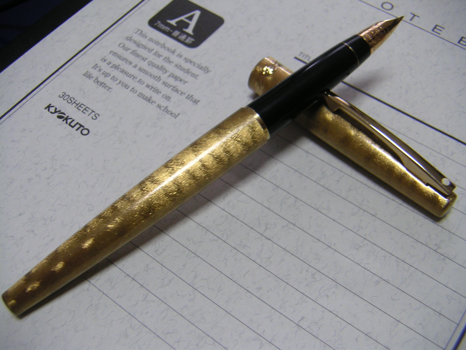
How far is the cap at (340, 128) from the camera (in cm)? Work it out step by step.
Edges: (255, 65), (454, 202)
True size ≈ 6.4 cm
Apparent size = √((454 - 255)² + (202 - 65)²) = 242 px
Focal length ≈ 540 px
Depth = focal length · true size / apparent size = 540 · 6.4 / 242 = 14.3 cm
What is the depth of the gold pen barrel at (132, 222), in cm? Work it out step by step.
Edges: (6, 304), (262, 119)
True size ≈ 7.4 cm
Apparent size = √((262 - 6)² + (304 - 119)²) = 316 px
Depth = focal length · true size / apparent size = 540 · 7.4 / 316 = 12.6 cm
